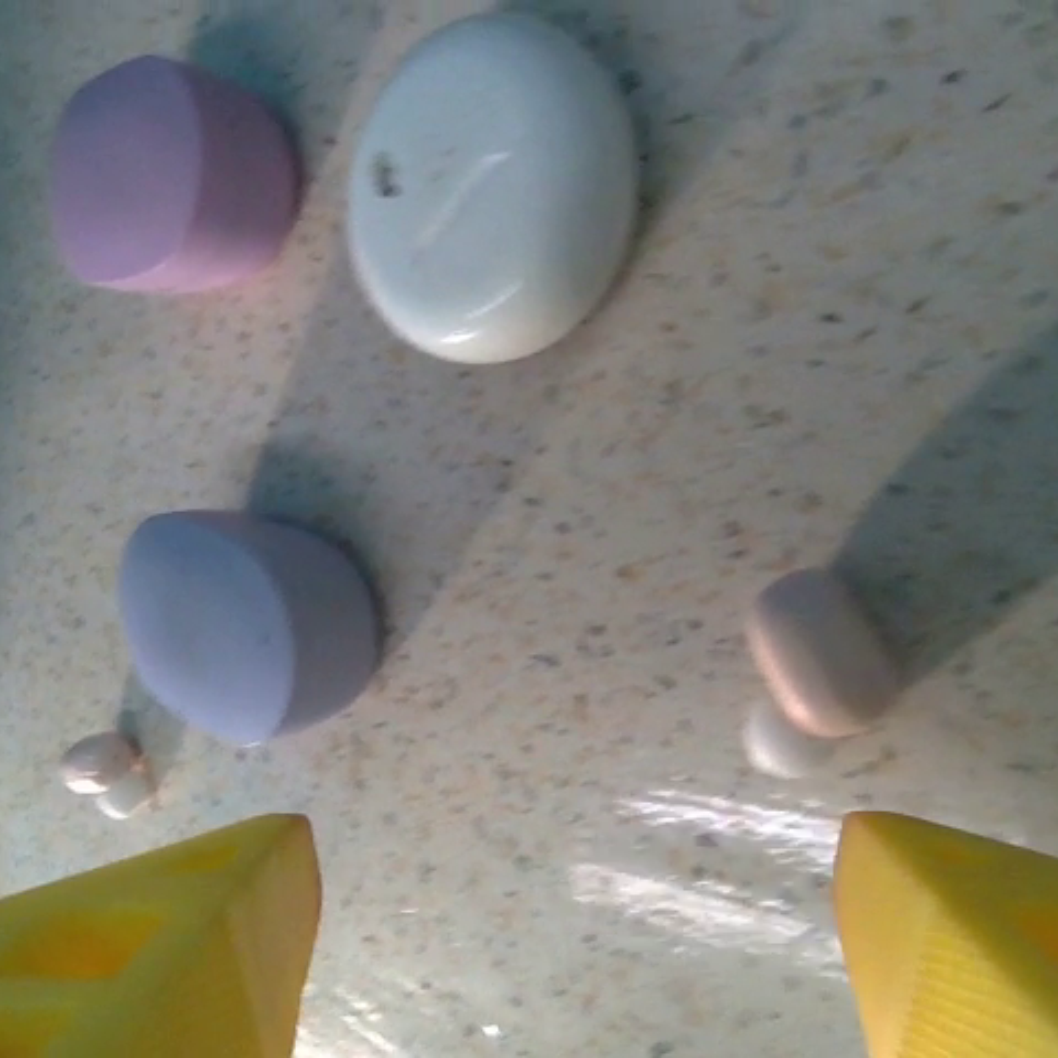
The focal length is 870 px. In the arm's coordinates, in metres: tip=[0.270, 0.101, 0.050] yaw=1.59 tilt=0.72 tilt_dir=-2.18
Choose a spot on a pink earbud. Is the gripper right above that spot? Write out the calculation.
Pink earbud: pixel (823, 662)
Where the gripper would land: (737, 758)
Offset right in the picture ≈ 0.016 m
Offset up in the picture ≈ 0.018 m
Picture right, in the arm's axes = (cos(yaw), sin(yaw)) = (cos(1.59), sin(1.59)) = (-0.019, 1.000)
Picture up, in the arm's axes = (-sin(yaw), cos(yaw)) = (-1.000, -0.019)
Move = offset right × picture right + offset up × picture up = 0.016 × (-0.019, 1.000) + 0.018 × (-1.000, -0.019) = (-0.018, 0.016) m
Goal = tip + move = (0.270, 0.101) + (-0.018, 0.016) = (0.252, 0.117) m
Distance to move = √((-0.018)² + 0.016²) = 0.024 m
Lined up (within 0.02 m)? 0.024 ≥ 0.02, so no
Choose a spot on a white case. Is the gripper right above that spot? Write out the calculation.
White case: pixel (494, 188)
Where the gripper would land: (737, 758)
Offset right in the picture ≈ -0.024 m
Offset up in the picture ≈ 0.080 m
Picture right, in the arm's axes = (cos(yaw), sin(yaw)) = (cos(1.59), sin(1.59)) = (-0.019, 1.000)
Picture up, in the arm's axes = (-sin(yaw), cos(yaw)) = (-1.000, -0.019)
Move = offset right × picture right + offset up × picture up = -0.024 × (-0.019, 1.000) + 0.080 × (-1.000, -0.019) = (-0.080, -0.026) m
Goal = tip + move = (0.270, 0.101) + (-0.080, -0.026) = (0.190, 0.075) m
Distance to move = √((-0.080)² + (-0.026)²) = 0.084 m
Lined up (within 0.02 m)? 0.084 ≥ 0.02, so no
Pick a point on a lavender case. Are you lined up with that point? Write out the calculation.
Lavender case: pixel (245, 624)
Where the gripper would land: (737, 758)
Offset right in the picture ≈ -0.082 m
Offset up in the picture ≈ 0.017 m
Picture right, in the arm's axes = (cos(yaw), sin(yaw)) = (cos(1.59), sin(1.59)) = (-0.019, 1.000)
Picture up, in the arm's axes = (-sin(yaw), cos(yaw)) = (-1.000, -0.019)
Move = offset right × picture right + offset up × picture up = -0.082 × (-0.019, 1.000) + 0.017 × (-1.000, -0.019) = (-0.015, -0.082) m
Goal = tip + move = (0.270, 0.101) + (-0.015, -0.082) = (0.255, 0.019) m
Distance to move = √((-0.015)² + (-0.082)²) = 0.083 m
Lined up (within 0.02 m)? 0.083 ≥ 0.02, so no
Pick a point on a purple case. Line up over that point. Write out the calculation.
Purple case: pixel (170, 173)
Where the gripper would land: (737, 758)
Offset right in the picture ≈ -0.097 m
Offset up in the picture ≈ 0.098 m
Picture right, in the arm's axes = (cos(yaw), sin(yaw)) = (cos(1.59), sin(1.59)) = (-0.019, 1.000)
Picture up, in the arm's axes = (-sin(yaw), cos(yaw)) = (-1.000, -0.019)
Move = offset right × picture right + offset up × picture up = -0.097 × (-0.019, 1.000) + 0.098 × (-1.000, -0.019) = (-0.096, -0.099) m
Goal = tip + move = (0.270, 0.101) + (-0.096, -0.099) = (0.174, 0.002) m
Distance to move = √((-0.096)² + (-0.099)²) = 0.138 m
Lined up to begin with (within 0.02 m)? 0.138 ≥ 0.02, so no
